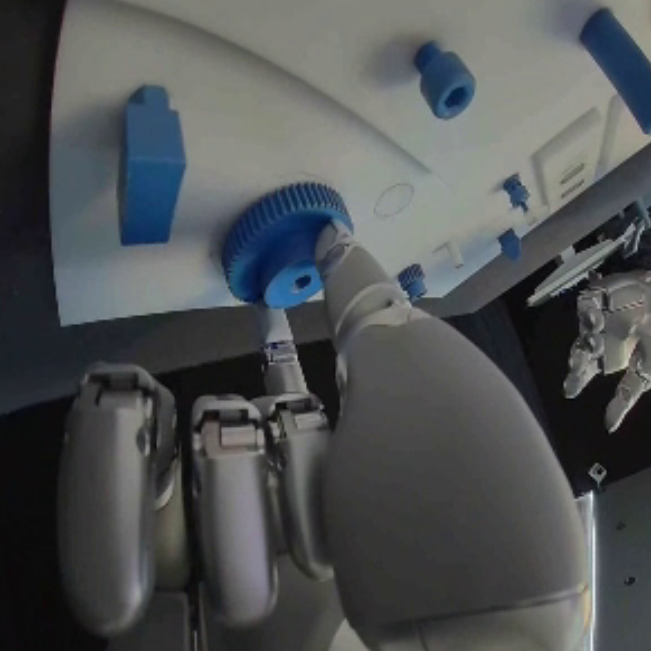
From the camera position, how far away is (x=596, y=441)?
1982 millimetres

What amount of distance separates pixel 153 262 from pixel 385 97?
0.330 feet

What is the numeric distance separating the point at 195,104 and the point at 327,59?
3.6 centimetres

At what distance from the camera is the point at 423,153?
0.354ft

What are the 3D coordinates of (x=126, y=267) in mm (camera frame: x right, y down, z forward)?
(-81, -21, 109)

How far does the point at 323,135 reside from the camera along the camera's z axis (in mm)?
99

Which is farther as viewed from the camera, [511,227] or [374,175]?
[511,227]

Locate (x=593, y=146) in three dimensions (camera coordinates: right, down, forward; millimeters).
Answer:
(189, -111, 152)

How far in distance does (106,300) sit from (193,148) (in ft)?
0.250

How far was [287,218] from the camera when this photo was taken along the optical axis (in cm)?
11.1

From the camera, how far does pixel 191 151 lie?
0.082 metres

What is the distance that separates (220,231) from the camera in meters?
0.118

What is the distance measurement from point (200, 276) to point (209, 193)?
0.046m

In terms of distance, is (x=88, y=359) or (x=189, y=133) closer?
(x=189, y=133)

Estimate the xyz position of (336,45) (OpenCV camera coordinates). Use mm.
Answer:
(2, -54, 62)

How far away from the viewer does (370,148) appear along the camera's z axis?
11.3 cm

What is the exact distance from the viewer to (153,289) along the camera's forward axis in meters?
0.129

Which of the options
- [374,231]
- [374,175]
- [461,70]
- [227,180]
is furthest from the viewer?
[374,231]

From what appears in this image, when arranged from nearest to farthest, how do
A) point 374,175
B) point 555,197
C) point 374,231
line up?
point 374,175 → point 374,231 → point 555,197

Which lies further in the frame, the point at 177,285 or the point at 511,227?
the point at 511,227

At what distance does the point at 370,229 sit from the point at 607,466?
3.291 meters

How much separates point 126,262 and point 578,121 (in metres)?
0.251

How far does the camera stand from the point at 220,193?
0.102m
